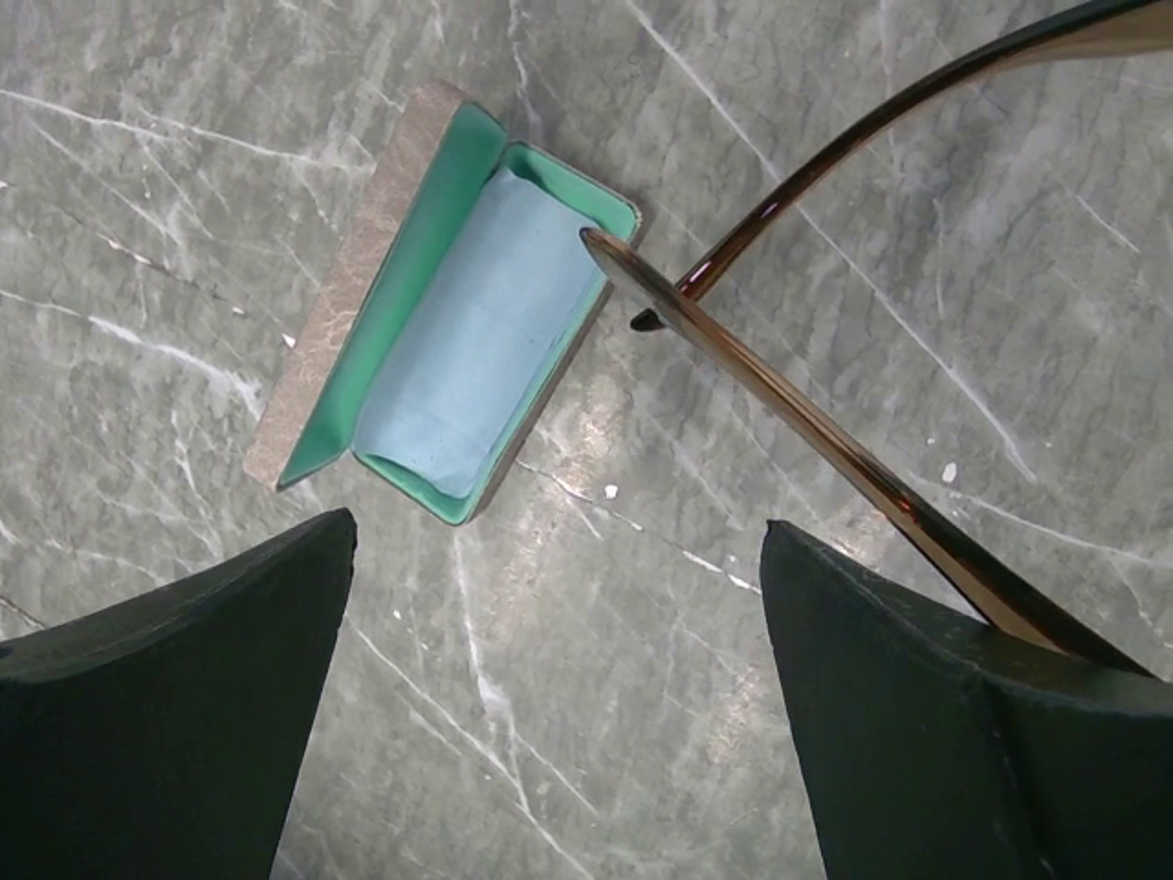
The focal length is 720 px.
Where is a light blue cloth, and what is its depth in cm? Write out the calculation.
Position in the image: (506, 292)
Opposite edges: (407, 466), (560, 203)
Size in the image = sqrt((560 - 407)^2 + (466 - 203)^2) = 304 px
True size: about 13.7 cm
Distance = focal length * true size / size in the image = 720 * 13.7 / 304 = 32.4 cm
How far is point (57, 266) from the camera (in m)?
0.367
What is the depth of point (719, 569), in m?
0.321
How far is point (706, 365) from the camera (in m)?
0.308
